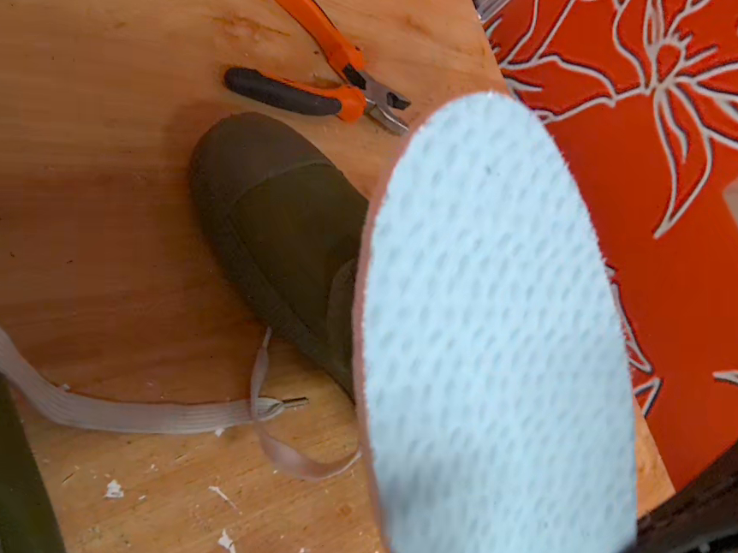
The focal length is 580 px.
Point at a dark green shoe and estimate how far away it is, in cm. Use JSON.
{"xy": [276, 203], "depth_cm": 29.6}
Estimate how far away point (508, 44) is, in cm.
75.9
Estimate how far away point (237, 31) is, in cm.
37.9
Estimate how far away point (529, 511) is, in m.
0.122
